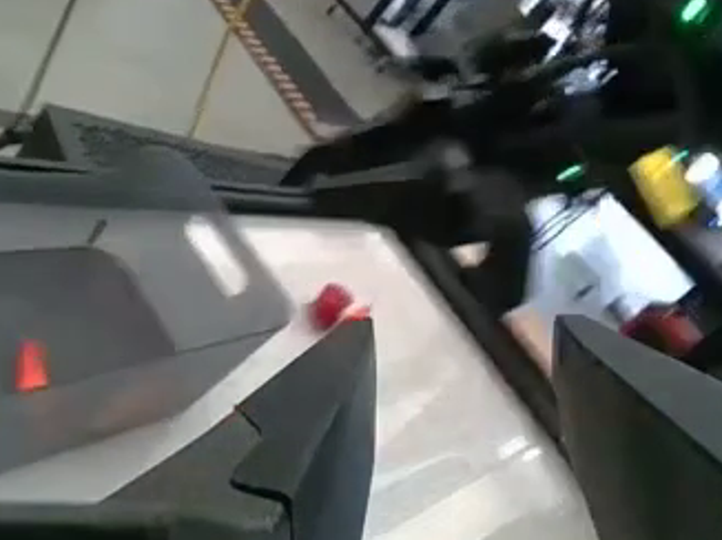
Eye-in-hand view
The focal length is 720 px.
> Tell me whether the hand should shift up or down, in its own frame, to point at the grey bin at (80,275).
It's down in the gripper's frame.
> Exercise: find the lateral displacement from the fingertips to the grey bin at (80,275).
About 19.4 cm left.
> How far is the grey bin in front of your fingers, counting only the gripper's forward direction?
Something like 28.7 cm.
